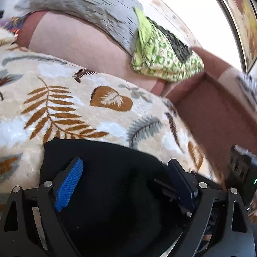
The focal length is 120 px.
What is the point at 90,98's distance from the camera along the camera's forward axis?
0.258 meters

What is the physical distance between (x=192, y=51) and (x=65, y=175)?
0.760 metres

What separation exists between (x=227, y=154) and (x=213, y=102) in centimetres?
30.5

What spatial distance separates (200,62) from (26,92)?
2.599ft

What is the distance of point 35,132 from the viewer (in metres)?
0.124

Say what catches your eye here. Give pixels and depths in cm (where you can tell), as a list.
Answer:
- leaf-patterned blanket (57,99): 19.1 cm
- brown side couch (216,118): 53.5 cm
- black pants (107,168)
- pink-brown backrest (79,45): 35.1 cm

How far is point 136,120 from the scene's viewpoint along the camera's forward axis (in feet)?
1.031

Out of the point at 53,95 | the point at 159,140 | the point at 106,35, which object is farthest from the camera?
the point at 106,35

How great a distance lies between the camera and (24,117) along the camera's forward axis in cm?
12.1

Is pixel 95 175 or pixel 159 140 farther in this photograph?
pixel 159 140

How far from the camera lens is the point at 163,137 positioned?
334mm

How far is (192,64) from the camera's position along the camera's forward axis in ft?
1.746

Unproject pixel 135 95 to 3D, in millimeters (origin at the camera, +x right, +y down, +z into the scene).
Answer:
(28, -129, 455)

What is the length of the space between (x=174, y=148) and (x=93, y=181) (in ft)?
0.864

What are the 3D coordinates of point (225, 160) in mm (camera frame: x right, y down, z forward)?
(472, 153, 435)

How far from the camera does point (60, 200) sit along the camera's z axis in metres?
0.061

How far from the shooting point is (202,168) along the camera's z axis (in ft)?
1.178

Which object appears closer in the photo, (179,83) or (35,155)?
(35,155)
